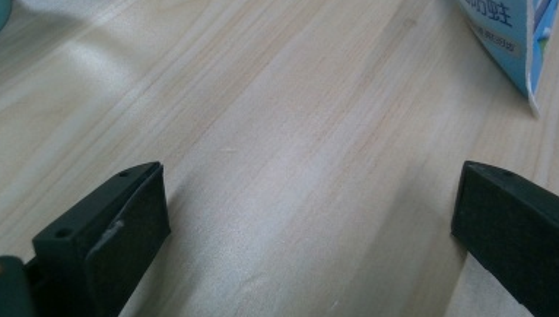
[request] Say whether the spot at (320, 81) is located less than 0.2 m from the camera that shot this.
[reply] yes
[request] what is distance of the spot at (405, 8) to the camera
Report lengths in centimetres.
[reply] 14.9
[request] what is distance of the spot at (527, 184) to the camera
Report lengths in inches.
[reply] 2.8
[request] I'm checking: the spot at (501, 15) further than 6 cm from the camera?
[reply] yes
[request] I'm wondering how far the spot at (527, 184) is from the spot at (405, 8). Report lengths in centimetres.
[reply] 10.9
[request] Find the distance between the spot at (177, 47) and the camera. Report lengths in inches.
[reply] 5.3
